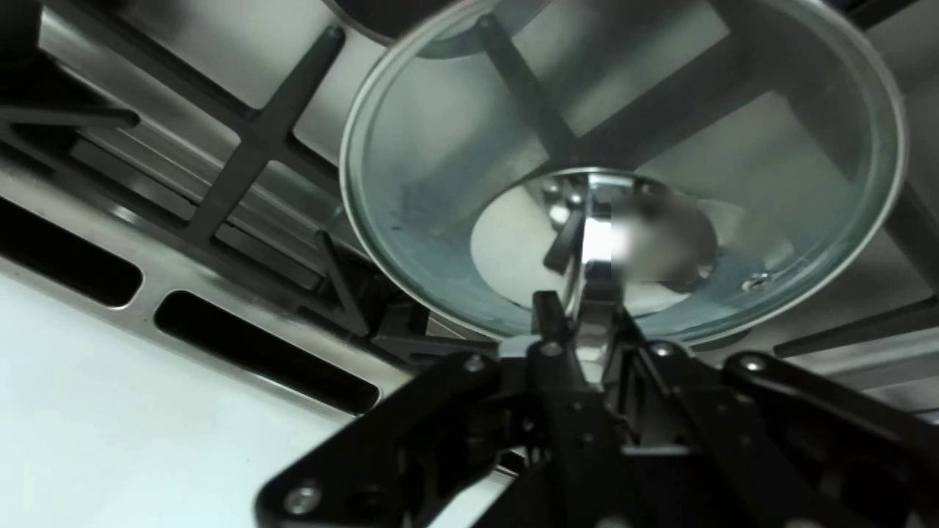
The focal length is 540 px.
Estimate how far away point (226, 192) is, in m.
0.24
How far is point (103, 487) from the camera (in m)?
0.31
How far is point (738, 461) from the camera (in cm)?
8.2
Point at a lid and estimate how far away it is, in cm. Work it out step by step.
Pixel: (719, 101)
Opposite edges: (341, 171), (903, 171)
Size in pixels = 903 − 341 = 562 px
Real size ≈ 16.6 cm
Distance = focal length × real size / size in pixels = 540 × 16.6 / 562 = 16.0 cm
